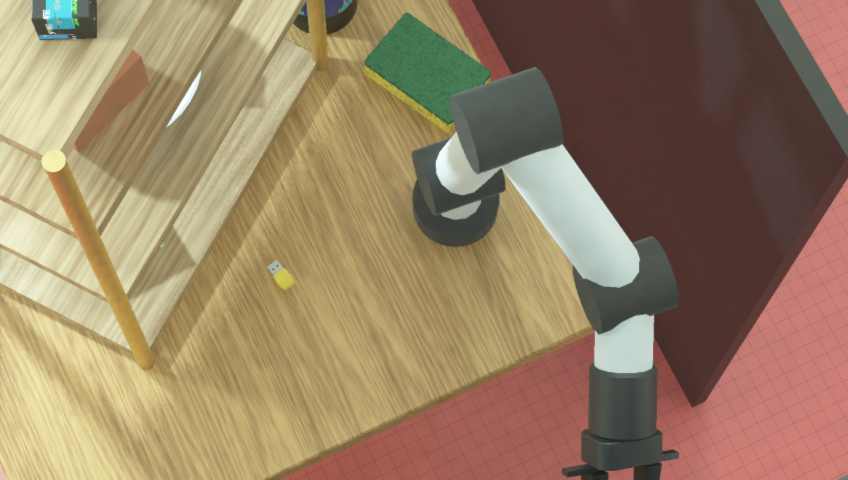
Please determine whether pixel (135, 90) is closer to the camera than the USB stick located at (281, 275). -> yes
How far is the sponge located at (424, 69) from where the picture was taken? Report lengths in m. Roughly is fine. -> about 1.9m
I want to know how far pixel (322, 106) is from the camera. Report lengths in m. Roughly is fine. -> about 2.0m
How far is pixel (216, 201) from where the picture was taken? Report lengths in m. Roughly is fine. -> about 1.9m
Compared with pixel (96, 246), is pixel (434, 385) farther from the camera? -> yes
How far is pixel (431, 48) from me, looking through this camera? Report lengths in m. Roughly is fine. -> about 2.0m
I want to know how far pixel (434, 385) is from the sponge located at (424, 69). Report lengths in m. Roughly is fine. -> about 0.3m
